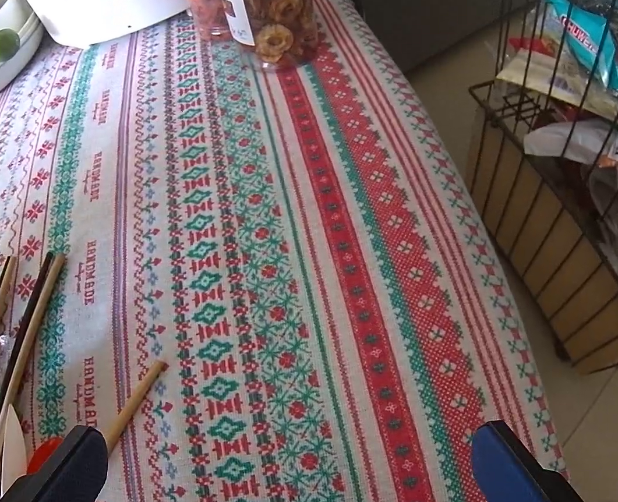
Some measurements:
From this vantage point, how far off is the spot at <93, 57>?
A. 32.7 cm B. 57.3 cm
A
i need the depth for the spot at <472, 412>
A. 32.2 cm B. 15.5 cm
B
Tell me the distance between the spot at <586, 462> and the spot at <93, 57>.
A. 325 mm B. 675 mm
B
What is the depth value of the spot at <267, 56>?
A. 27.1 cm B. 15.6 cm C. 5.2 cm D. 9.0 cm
A
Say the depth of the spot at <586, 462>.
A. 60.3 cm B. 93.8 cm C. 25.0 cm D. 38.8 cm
D
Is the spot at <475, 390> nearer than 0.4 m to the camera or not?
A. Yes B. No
A
